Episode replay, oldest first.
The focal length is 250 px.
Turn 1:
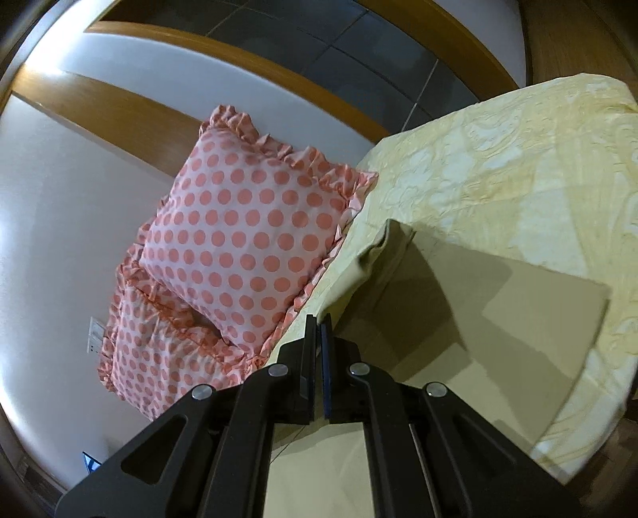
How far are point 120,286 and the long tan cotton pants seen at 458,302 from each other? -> 75.0 cm
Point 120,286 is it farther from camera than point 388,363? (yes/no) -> yes
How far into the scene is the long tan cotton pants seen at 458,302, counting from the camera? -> 14.5 cm
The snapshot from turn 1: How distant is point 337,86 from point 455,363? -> 109.2 cm
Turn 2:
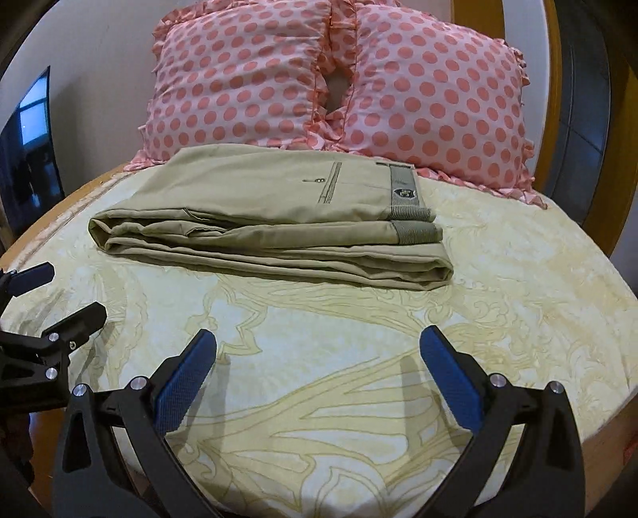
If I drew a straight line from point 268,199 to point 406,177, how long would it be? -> 16.7 cm
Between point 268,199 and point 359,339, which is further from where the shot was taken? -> point 268,199
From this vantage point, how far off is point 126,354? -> 10.3 cm
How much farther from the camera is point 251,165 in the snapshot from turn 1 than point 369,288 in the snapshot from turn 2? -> 26.3 cm
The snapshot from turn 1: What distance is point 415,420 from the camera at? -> 6.4 cm
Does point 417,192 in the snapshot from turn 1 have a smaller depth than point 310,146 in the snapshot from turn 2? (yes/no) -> yes
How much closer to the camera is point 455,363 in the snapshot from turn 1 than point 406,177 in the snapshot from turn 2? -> 14.9 cm
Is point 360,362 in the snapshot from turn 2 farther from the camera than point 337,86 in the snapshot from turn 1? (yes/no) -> no
